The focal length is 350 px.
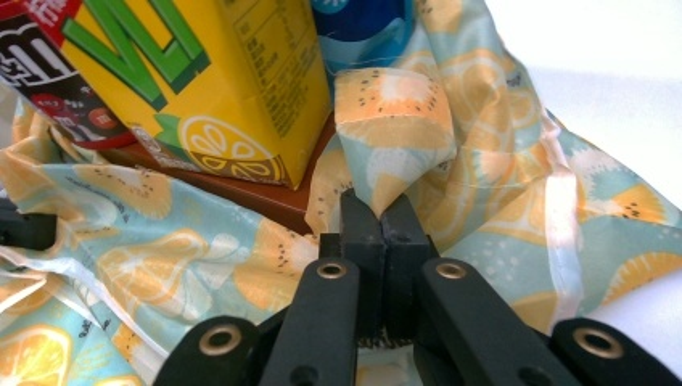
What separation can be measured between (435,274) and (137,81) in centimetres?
9.6

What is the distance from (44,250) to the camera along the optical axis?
0.569 ft

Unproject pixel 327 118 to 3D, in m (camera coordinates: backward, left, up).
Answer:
(-0.130, 0.005, 0.028)

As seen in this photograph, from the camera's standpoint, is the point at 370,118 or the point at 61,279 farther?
the point at 61,279

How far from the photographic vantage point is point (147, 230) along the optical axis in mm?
149

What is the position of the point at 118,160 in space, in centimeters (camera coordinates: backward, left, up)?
(-15.5, 9.9, 1.4)

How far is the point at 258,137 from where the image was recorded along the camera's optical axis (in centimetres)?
10.1

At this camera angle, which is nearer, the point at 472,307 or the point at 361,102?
the point at 472,307

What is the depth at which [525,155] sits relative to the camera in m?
0.12

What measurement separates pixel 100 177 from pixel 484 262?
0.507 feet

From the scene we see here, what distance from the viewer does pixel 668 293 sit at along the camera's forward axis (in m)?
0.14

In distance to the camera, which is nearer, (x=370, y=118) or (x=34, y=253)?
(x=370, y=118)

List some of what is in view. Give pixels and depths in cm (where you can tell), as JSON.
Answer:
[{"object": "brown flat box", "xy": [266, 200]}, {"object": "carton", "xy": [200, 79], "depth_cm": 9.0}, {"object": "cloth", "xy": [394, 121], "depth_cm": 8.2}]

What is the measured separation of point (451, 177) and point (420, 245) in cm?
3.9

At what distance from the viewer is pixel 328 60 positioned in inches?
5.40

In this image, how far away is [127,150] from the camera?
14.4 cm

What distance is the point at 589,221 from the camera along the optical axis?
0.14m
